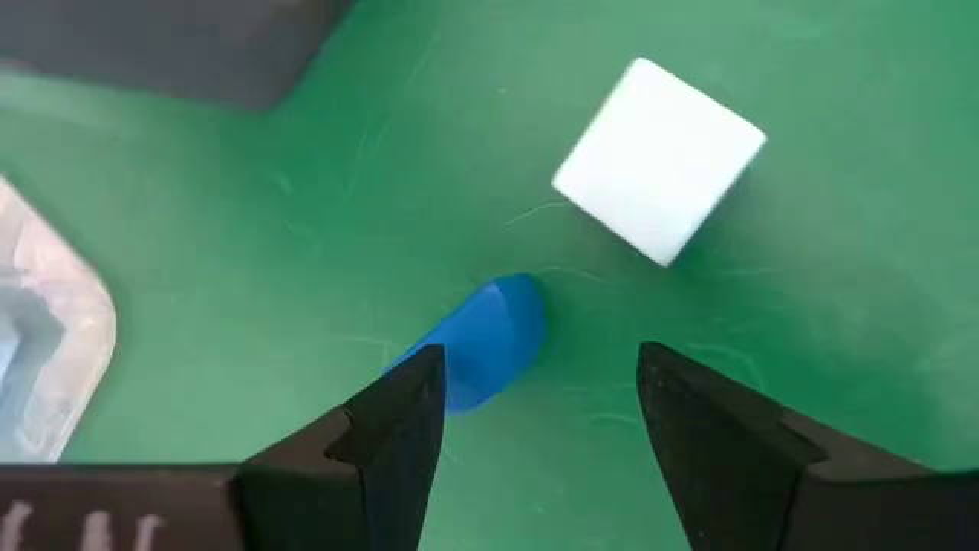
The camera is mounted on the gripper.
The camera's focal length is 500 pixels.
Input: Moving the mint cube @ 658,158 horizontally to reach the rounded blue block @ 481,340: right or left?
Output: Left.
Input: Judging by the image, which way, down or up, should the mint cube @ 658,158 go to reach the rounded blue block @ 481,340?
Output: Down.
